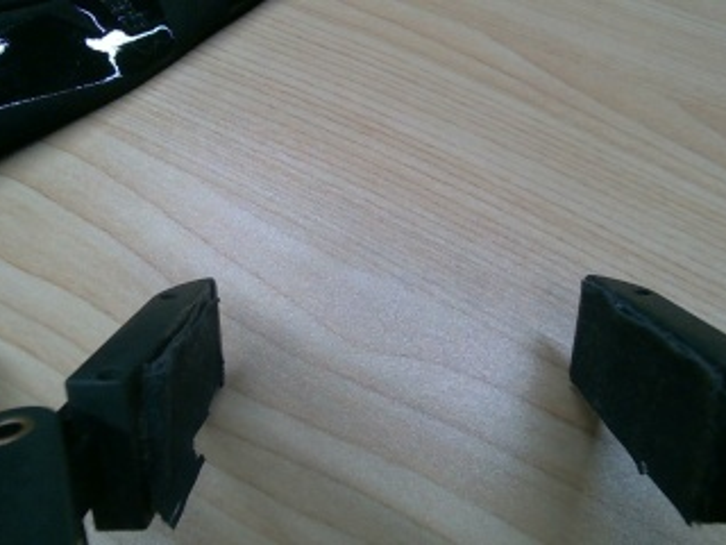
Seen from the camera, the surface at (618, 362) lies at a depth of 8 cm.
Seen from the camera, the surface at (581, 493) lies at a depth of 10 cm.
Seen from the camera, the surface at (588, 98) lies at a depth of 15 cm.
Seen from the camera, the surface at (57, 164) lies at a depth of 13 cm.
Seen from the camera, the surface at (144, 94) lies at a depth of 14 cm.
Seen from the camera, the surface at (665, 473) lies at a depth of 7 cm.
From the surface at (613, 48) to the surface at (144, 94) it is 15 cm.
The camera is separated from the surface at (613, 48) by 16 cm.
